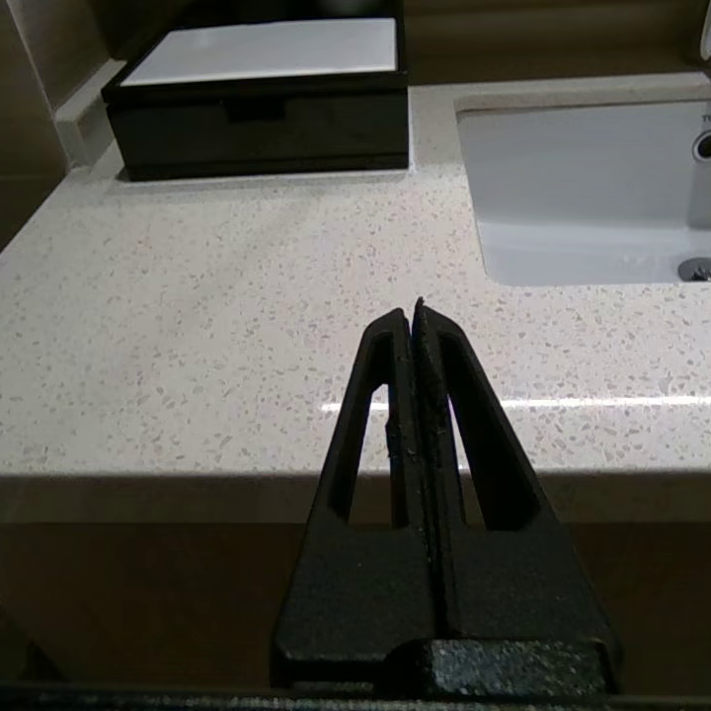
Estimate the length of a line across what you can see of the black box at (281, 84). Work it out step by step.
Physical size ~ 21.2 cm
Edges: (103, 93), (405, 79)
Apparent size = sqrt((405 - 103)**2 + (93 - 79)**2) = 302 px
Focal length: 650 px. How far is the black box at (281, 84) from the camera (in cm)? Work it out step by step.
Depth = focal length * physical size / apparent size = 650 * 21.2 / 302 = 45.6 cm
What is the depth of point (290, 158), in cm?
48.0
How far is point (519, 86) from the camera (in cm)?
60.4
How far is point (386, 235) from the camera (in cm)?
41.6
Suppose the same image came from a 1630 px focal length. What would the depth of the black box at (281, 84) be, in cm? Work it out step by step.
Depth = focal length * physical size / apparent size = 1630 * 21.2 / 302 = 114.4 cm
